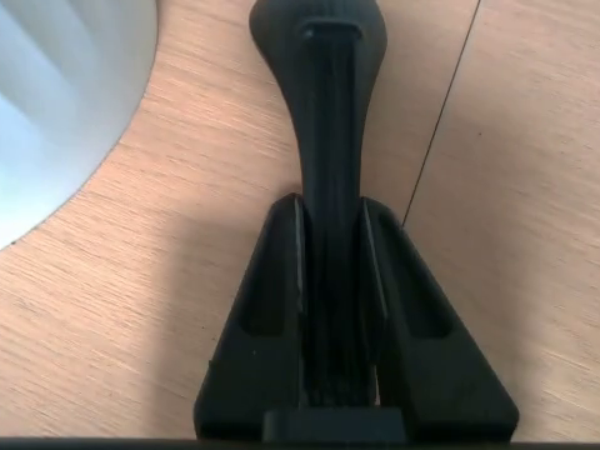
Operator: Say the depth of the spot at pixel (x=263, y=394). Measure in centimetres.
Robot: about 7.1 cm
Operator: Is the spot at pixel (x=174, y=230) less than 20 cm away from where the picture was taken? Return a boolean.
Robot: true
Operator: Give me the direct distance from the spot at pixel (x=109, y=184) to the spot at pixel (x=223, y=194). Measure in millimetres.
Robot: about 43 mm
